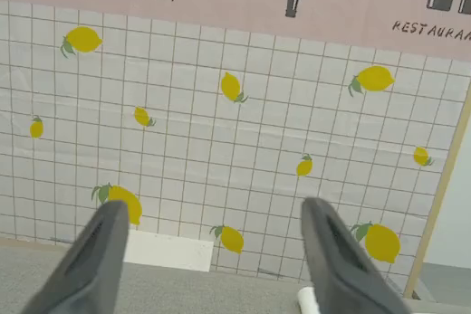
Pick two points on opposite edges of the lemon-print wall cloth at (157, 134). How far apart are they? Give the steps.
Real size ≈ 47.2 cm
Edge pixels: (145, 228), (173, 22)
Apparent size = √((173 − 145)² + (228 − 22)²) = 208 px
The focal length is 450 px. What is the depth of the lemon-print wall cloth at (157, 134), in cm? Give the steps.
Distance = focal length × real size / apparent size = 450 × 47.2 / 208 = 102.1 cm
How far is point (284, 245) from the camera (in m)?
1.049
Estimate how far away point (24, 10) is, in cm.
91.9
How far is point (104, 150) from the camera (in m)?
1.015
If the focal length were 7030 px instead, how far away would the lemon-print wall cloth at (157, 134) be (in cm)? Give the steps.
Distance = focal length × real size / apparent size = 7030 × 47.2 / 208 = 1595.3 cm
